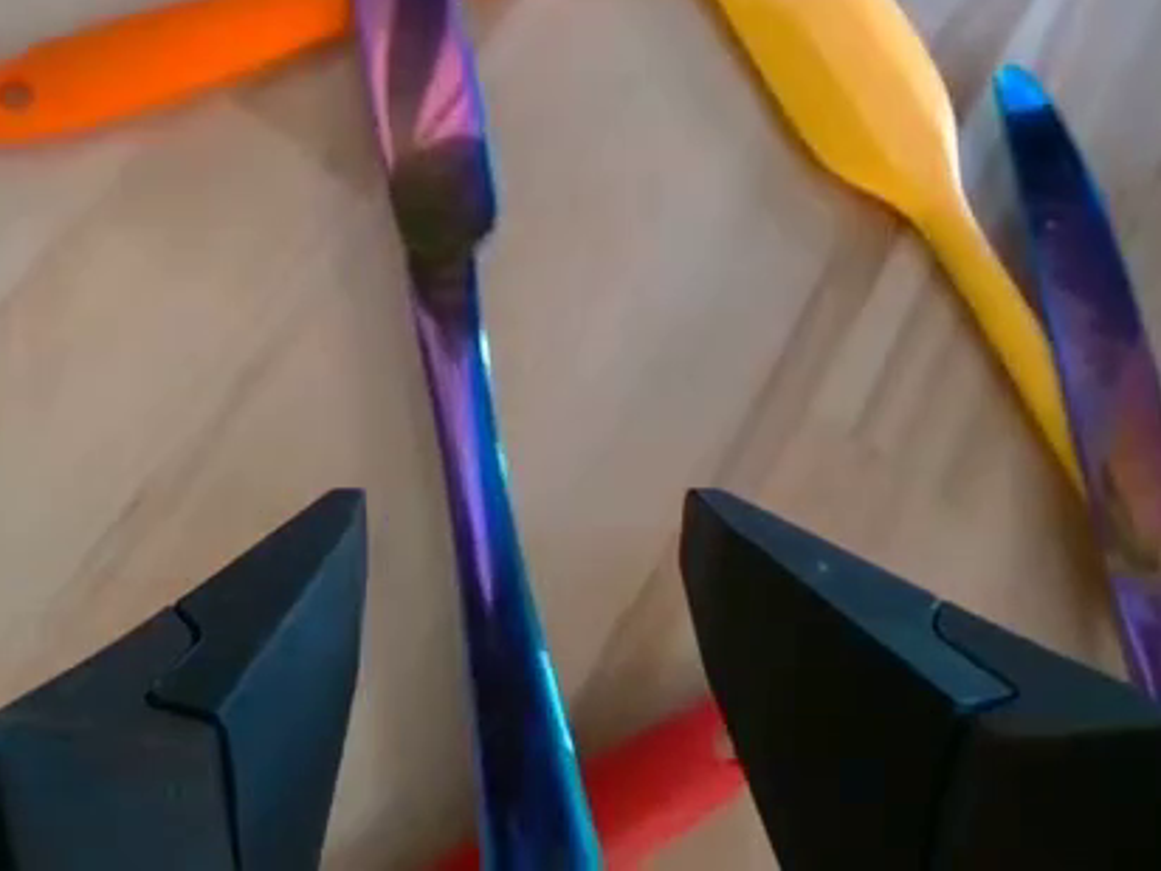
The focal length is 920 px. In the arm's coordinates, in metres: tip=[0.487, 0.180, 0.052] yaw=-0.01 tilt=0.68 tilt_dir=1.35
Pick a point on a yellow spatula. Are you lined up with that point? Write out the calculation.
Yellow spatula: at (886, 85)
Spot straight below the gripper: (471, 555)
Gap right in the image ≈ 0.088 m
Gap up in the image ≈ 0.097 m
Image right, in the arm's axes = (cos(yaw), sin(yaw)) = (cos(-0.01), sin(-0.01)) = (1.000, -0.010)
Image up, in the arm's axes = (-sin(yaw), cos(yaw)) = (0.010, 1.000)
Move = gap right × image right + gap up × image up = 0.088 × (1.000, -0.010) + 0.097 × (0.010, 1.000) = (0.089, 0.096) m
Target = tip + move = (0.487, 0.180) + (0.089, 0.096) = (0.576, 0.276) m
Length of the move = √(0.089² + 0.096²) = 0.131 m
Lined up (within 0.02 m)? 0.131 ≥ 0.02, so no
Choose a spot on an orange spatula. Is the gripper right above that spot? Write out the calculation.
Orange spatula: at (271, 23)
Spot straight below the gripper: (471, 555)
Gap right in the image ≈ -0.038 m
Gap up in the image ≈ 0.097 m
Image right, in the arm's axes = (cos(yaw), sin(yaw)) = (cos(-0.01), sin(-0.01)) = (1.000, -0.010)
Image up, in the arm's axes = (-sin(yaw), cos(yaw)) = (0.010, 1.000)
Move = gap right × image right + gap up × image up = -0.038 × (1.000, -0.010) + 0.097 × (0.010, 1.000) = (-0.037, 0.097) m
Target = tip + move = (0.487, 0.180) + (-0.037, 0.097) = (0.450, 0.277) m
Length of the move = √((-0.037)² + 0.097²) = 0.104 m
Lined up (within 0.02 m)? 0.104 ≥ 0.02, so no
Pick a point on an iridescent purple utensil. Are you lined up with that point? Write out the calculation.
Iridescent purple utensil: at (432, 167)
Spot straight below the gripper: (471, 555)
Gap right in the image ≈ -0.008 m
Gap up in the image ≈ 0.068 m
Image right, in the arm's axes = (cos(yaw), sin(yaw)) = (cos(-0.01), sin(-0.01)) = (1.000, -0.010)
Image up, in the arm's axes = (-sin(yaw), cos(yaw)) = (0.010, 1.000)
Move = gap right × image right + gap up × image up = -0.008 × (1.000, -0.010) + 0.068 × (0.010, 1.000) = (-0.007, 0.068) m
Target = tip + move = (0.487, 0.180) + (-0.007, 0.068) = (0.480, 0.248) m
Length of the move = √((-0.007)² + 0.068²) = 0.068 m
Lined up (within 0.02 m)? 0.068 ≥ 0.02, so no
